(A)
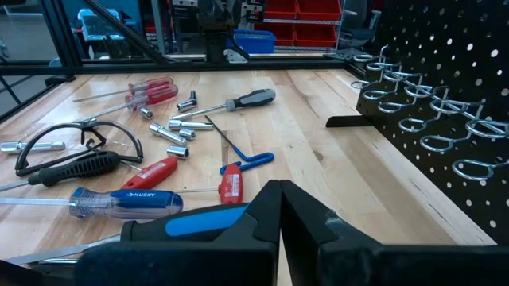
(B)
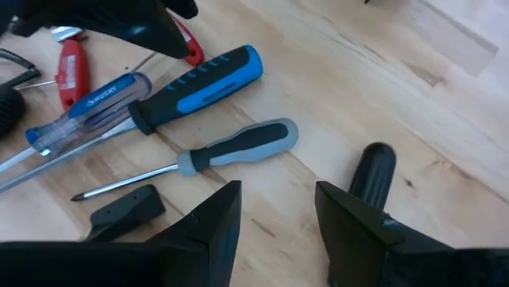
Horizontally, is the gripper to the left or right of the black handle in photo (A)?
right
